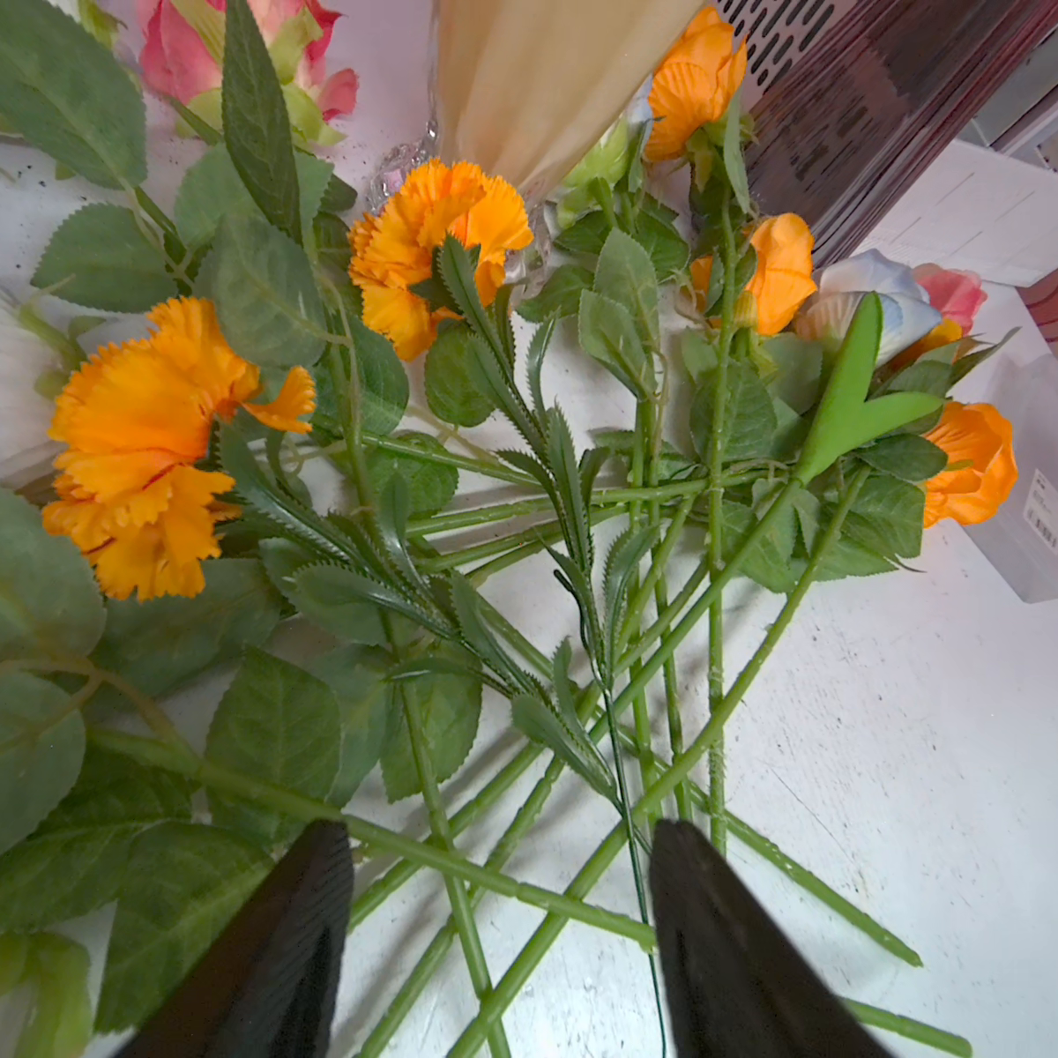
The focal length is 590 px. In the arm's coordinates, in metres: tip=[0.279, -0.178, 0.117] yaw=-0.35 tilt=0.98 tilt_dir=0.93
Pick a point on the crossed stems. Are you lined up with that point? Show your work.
Crossed stems: at (471, 878)
Going straight down, the gripper lands at: (386, 844)
Error right in the image: about 0.026 m
Error up in the image: about -0.008 m
Image right, in the arm's axes = (cos(yaw), sin(yaw)) = (cos(-0.35), sin(-0.35)) = (0.939, -0.343)
Image up, in the arm's axes = (-sin(yaw), cos(yaw)) = (0.343, 0.939)
Move = error right * image right + error up * image up = 0.026 * (0.939, -0.343) + (-0.008) * (0.343, 0.939) = (0.022, -0.016) m
New position = tip + move = (0.279, -0.178) + (0.022, -0.016) = (0.301, -0.194) m
Distance to move = sqrt(0.022^2 + (-0.016)^2) = 0.027 m
Lined up (within 0.02 m)? 0.027 >= 0.02, so no
